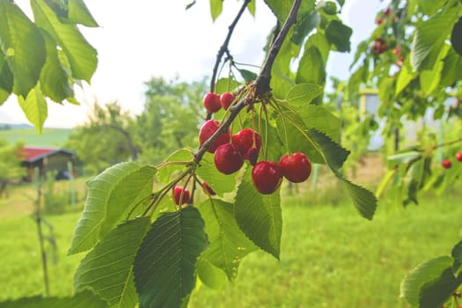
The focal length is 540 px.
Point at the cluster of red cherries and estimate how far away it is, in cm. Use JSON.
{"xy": [249, 151], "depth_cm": 38.1}
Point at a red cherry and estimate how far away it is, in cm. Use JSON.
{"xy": [267, 177], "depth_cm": 35.6}
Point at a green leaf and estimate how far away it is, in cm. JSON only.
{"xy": [111, 201], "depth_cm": 33.0}
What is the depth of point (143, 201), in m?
0.350
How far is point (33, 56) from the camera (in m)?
0.397
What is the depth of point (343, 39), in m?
0.558
